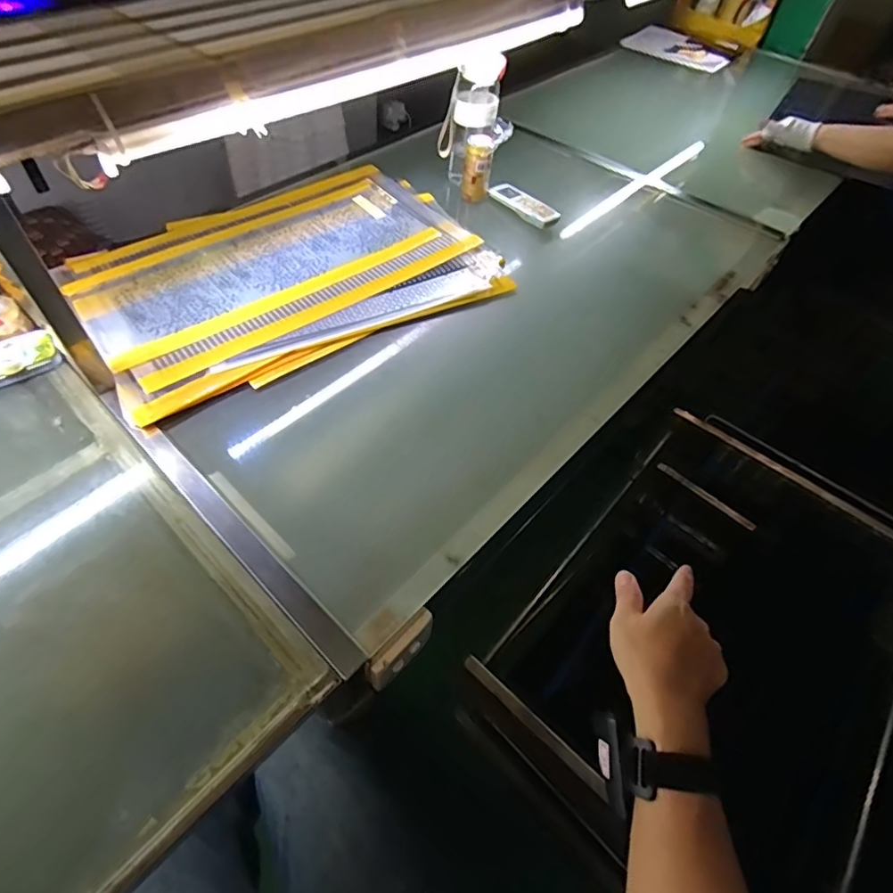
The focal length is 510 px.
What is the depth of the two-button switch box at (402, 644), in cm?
56.7
